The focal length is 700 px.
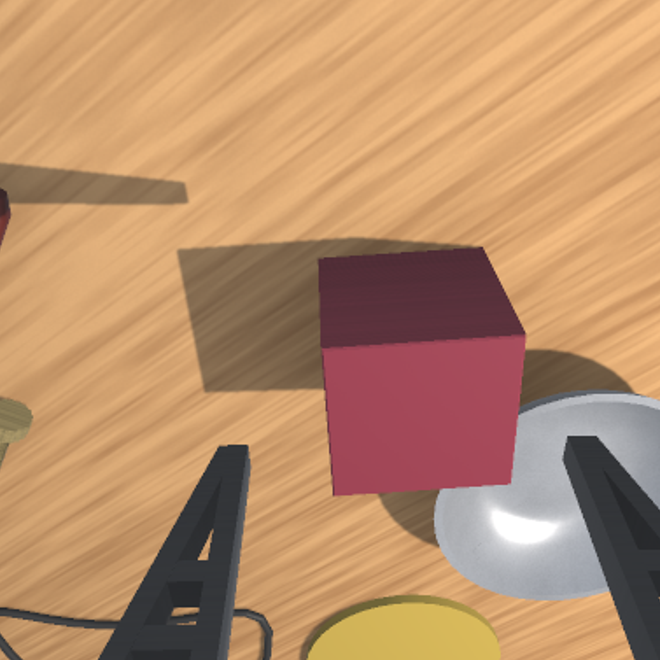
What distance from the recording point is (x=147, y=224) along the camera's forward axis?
0.651 feet

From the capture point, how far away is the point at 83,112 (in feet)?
0.594

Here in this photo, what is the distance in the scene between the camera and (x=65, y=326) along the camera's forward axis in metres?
0.216

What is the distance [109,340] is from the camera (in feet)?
0.718

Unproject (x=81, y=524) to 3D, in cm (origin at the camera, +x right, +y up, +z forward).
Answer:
(-9.3, -7.2, 26.2)

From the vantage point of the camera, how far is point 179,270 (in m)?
0.206

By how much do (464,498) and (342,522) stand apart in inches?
1.93

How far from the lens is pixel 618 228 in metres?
0.203

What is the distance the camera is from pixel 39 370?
22.4 cm

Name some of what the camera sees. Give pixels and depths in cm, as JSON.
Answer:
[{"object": "coaster", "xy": [403, 657], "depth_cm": 30.6}, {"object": "cube", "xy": [419, 372], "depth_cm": 16.9}, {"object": "bowl", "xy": [541, 506], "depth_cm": 25.8}, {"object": "bolt", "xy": [2, 429], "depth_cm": 21.9}]

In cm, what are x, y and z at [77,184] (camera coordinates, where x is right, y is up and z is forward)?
(-6.9, 4.0, 19.1)

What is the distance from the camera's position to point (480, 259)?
0.648 feet
